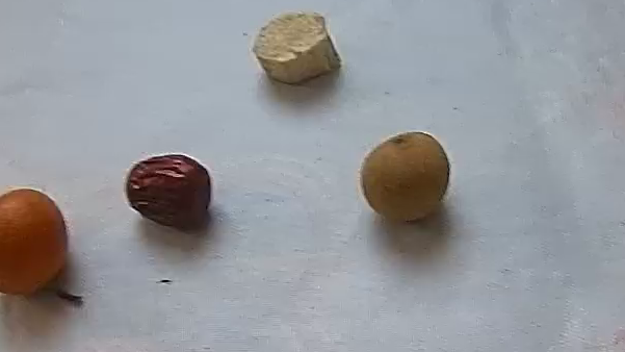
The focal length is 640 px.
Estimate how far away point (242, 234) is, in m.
0.189
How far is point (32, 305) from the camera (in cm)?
18.3
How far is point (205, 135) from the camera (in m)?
0.211
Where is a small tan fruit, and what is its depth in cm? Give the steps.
Location: (401, 179)
Edge pixels: (360, 177), (448, 177)
Size in pixels = 448 - 360 = 88 px
True size ≈ 2.4 cm
Distance from the camera = focal length · true size / size in pixels = 640 · 2.4 / 88 = 17.5 cm
